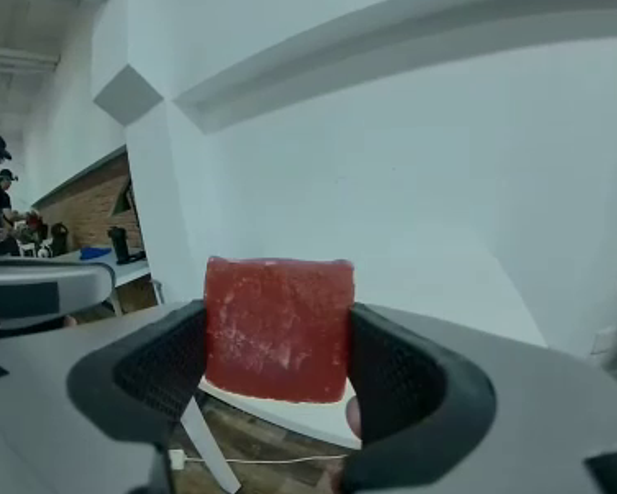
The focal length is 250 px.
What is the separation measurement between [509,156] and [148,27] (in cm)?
137.4

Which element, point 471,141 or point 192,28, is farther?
point 192,28

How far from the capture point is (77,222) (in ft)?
6.91

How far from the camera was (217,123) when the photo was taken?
0.91 metres

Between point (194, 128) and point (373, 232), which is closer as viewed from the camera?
point (373, 232)

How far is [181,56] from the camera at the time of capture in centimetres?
69.5

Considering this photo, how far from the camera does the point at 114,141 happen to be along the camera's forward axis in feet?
3.69

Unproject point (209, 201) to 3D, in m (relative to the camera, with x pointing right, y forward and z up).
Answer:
(-0.428, 1.006, 0.185)

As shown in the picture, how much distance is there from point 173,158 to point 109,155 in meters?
0.85

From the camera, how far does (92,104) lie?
1.16 m

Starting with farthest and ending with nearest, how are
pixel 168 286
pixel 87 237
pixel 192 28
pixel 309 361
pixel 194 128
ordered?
pixel 87 237, pixel 168 286, pixel 194 128, pixel 192 28, pixel 309 361

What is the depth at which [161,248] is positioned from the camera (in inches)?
41.05

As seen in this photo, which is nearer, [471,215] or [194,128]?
[471,215]

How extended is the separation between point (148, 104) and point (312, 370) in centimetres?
114.4

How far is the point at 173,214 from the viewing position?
930 mm

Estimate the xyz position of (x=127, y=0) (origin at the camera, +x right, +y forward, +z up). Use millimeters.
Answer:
(-728, 510, 930)

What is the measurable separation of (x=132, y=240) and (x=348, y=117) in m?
1.62

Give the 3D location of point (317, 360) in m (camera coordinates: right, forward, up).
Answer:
(0.004, 0.111, -0.050)

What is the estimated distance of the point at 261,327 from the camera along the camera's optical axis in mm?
108

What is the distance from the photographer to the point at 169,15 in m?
0.64

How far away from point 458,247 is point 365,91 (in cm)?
54.6

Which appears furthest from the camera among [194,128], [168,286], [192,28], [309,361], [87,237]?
[87,237]

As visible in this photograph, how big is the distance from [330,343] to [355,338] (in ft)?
0.04
